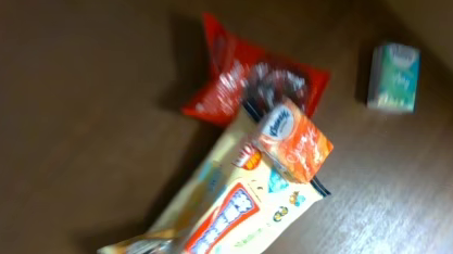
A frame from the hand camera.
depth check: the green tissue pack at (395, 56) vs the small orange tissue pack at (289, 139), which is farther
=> the green tissue pack
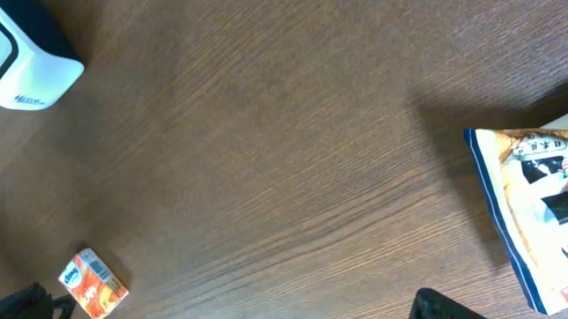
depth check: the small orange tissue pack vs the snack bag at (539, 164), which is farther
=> the small orange tissue pack
